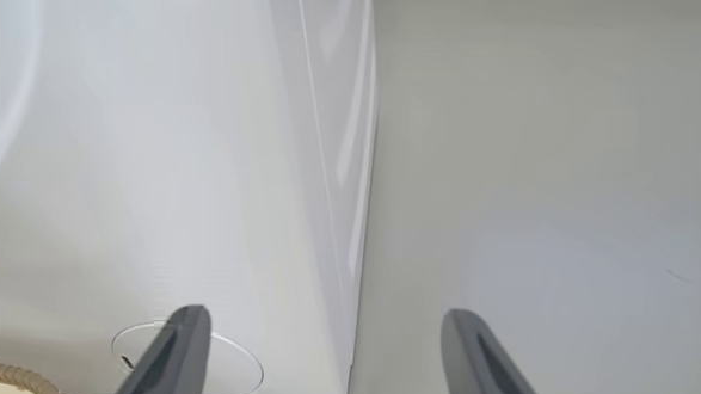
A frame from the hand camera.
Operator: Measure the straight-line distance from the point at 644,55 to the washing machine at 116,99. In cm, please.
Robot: Around 66 centimetres.
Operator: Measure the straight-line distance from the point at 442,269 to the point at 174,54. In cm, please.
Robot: Around 35 centimetres.
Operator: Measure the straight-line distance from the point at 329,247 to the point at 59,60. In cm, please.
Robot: Around 16 centimetres.
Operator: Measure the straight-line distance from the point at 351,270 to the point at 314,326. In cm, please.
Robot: Around 9 centimetres.
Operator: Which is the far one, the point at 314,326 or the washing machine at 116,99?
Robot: I think the point at 314,326.
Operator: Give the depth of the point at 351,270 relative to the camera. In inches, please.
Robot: 17 inches or so.
